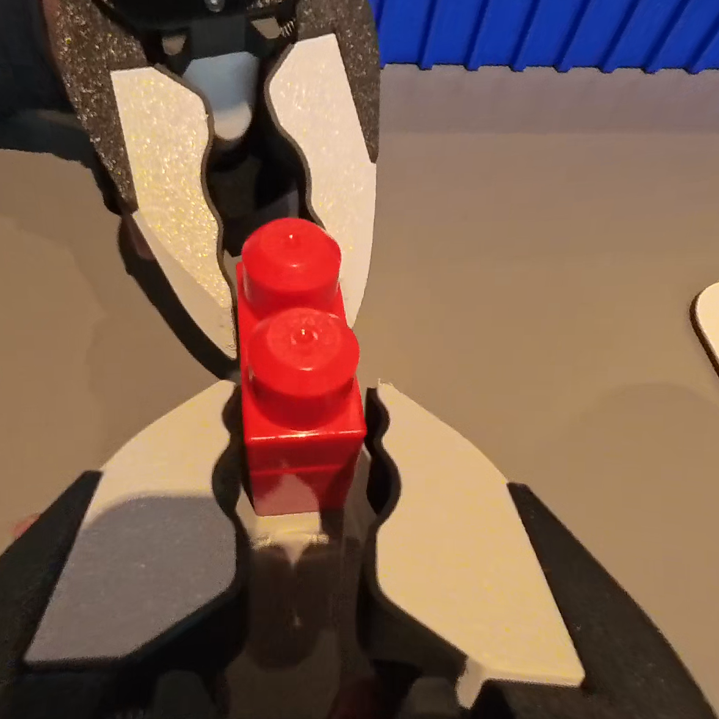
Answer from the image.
the camera and the red block at pixel (301, 404) less than 60 mm apart?
A: No B: Yes
A
For this image, determine the depth of the spot at (229, 418).
A: 112 mm B: 246 mm
A
the spot at (17, 119) or the spot at (370, 231) nearer to camera
A: the spot at (17, 119) B: the spot at (370, 231)
B
